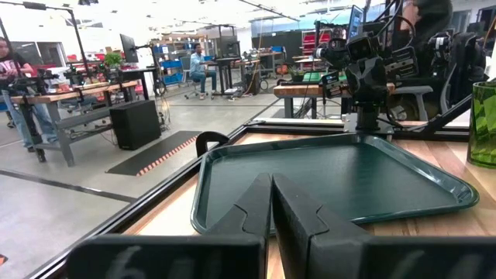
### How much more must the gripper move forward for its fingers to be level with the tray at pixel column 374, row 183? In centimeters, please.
31.8 centimeters

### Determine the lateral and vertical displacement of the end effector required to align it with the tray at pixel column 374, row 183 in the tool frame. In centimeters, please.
right: 22.3 centimeters; down: 17.8 centimeters

